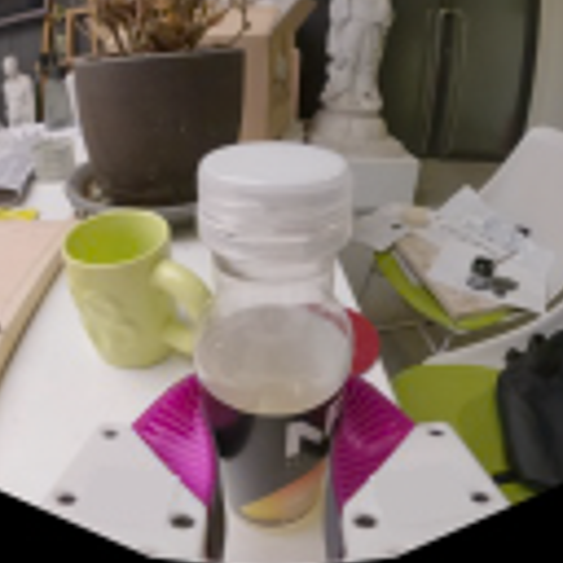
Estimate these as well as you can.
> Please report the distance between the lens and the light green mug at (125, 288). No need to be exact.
It's 23cm away.
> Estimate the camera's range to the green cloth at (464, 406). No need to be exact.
I'd say 57cm.
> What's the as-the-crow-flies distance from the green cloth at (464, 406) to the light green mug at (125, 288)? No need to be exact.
Around 57cm, point to point.
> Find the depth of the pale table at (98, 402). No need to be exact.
About 24cm.
